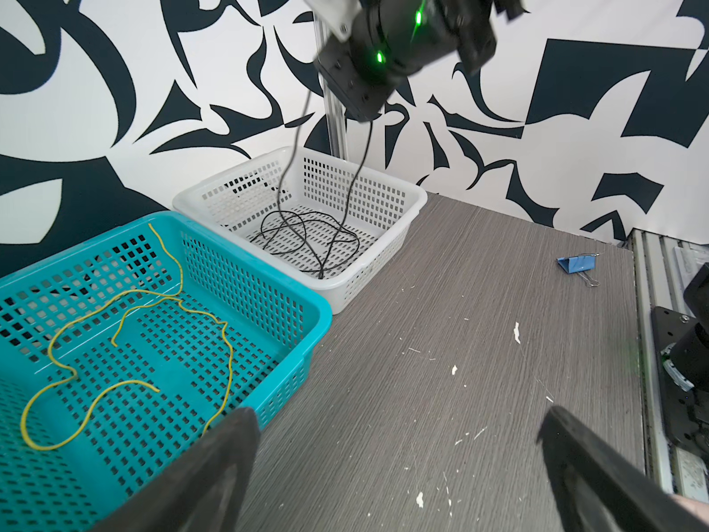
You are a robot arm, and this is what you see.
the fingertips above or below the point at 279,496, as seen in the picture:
Above.
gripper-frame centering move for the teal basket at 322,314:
Left: 7.5 centimetres / down: 10.6 centimetres.
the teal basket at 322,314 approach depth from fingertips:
19.7 centimetres.
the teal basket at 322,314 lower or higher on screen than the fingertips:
Higher.
